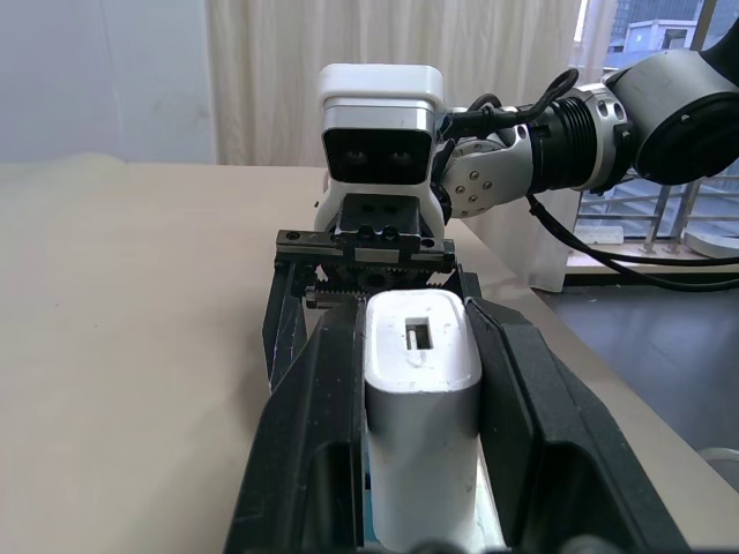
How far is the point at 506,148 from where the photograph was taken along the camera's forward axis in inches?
10.44

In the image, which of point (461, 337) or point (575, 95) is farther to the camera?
point (575, 95)

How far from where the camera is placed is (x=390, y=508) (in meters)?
0.095

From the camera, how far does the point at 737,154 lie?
0.854 feet

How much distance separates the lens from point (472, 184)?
0.894 feet

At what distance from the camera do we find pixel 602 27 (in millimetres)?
1242

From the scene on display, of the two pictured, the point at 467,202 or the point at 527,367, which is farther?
the point at 467,202

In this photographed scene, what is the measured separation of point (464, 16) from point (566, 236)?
3.532 ft

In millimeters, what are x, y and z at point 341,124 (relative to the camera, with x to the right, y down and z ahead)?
(-10, -54, 157)

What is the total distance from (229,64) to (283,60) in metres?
0.148

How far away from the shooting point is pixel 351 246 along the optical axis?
7.30 inches

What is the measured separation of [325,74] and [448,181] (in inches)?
4.97

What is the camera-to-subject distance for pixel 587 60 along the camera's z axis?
4.224ft

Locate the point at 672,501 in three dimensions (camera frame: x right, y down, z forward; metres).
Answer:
(0.107, 0.079, 0.158)

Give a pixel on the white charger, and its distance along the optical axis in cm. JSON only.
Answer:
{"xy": [418, 404], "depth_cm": 7.9}

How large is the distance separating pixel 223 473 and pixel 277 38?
1252mm

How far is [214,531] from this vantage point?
13.7cm

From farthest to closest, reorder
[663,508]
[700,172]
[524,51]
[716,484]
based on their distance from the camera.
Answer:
[524,51] → [700,172] → [716,484] → [663,508]
